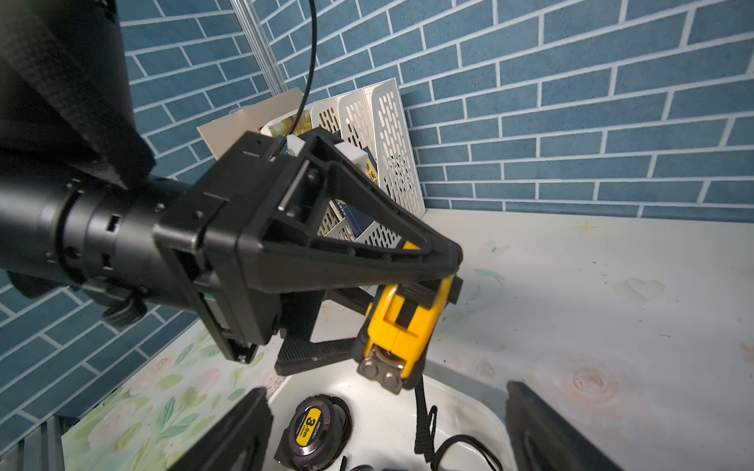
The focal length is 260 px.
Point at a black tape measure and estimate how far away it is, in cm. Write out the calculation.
Position in the image: (315, 437)
Opposite edges: (291, 420), (342, 448)
Span in pixels = sqrt((342 - 291)^2 + (448 - 420)^2) = 58 px
True span: about 6.3 cm
Depth = focal length * true span / span in pixels = 260 * 6.3 / 58 = 28.2 cm
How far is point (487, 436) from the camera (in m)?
0.238
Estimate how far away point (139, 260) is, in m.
0.108
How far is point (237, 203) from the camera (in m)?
0.092
